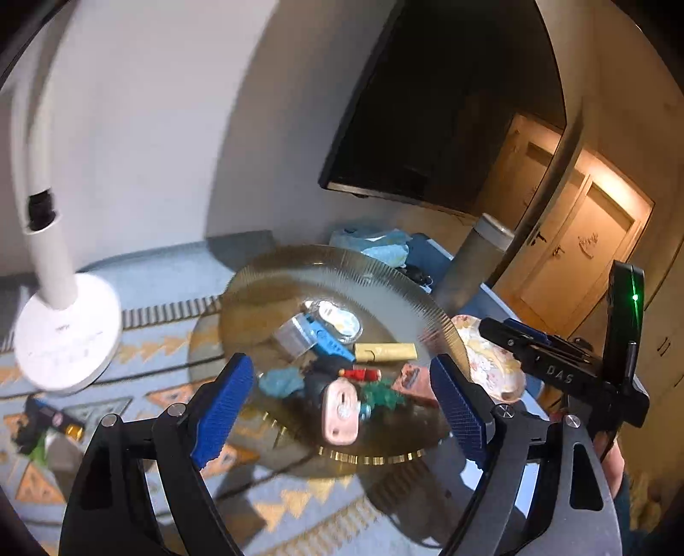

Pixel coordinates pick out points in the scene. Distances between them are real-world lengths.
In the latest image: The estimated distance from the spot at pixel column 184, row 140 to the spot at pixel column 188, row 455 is 0.298 metres.
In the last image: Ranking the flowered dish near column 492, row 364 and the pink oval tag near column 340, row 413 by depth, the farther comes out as the flowered dish.
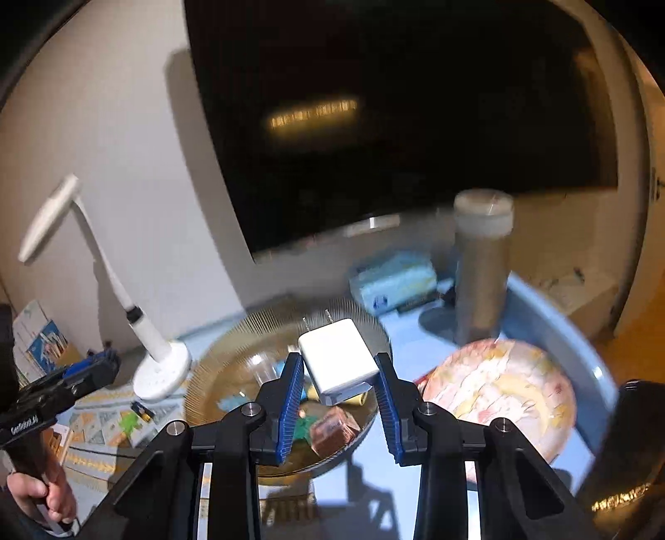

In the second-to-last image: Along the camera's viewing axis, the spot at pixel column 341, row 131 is 0.232 metres out.
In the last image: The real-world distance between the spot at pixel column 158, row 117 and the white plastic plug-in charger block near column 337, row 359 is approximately 0.471 metres.
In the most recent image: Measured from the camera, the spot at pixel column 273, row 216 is 0.309 metres away.
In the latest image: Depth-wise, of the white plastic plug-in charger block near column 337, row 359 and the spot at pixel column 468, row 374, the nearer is the white plastic plug-in charger block near column 337, row 359.
